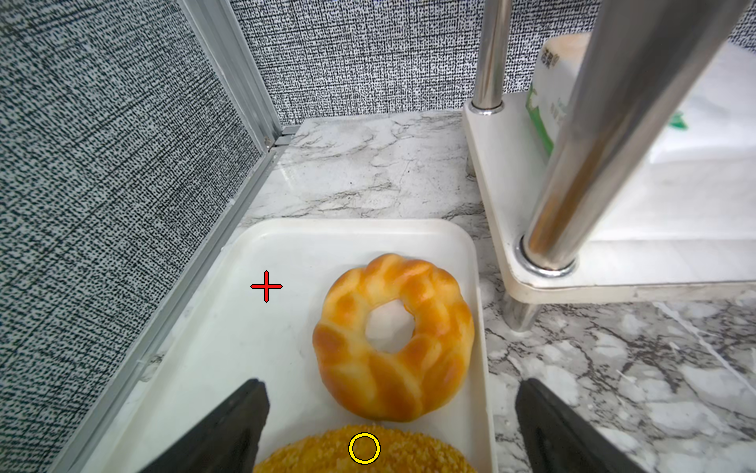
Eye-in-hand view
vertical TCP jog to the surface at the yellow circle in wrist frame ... 45 mm down
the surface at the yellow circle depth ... 119 mm
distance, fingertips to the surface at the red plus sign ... 166 mm
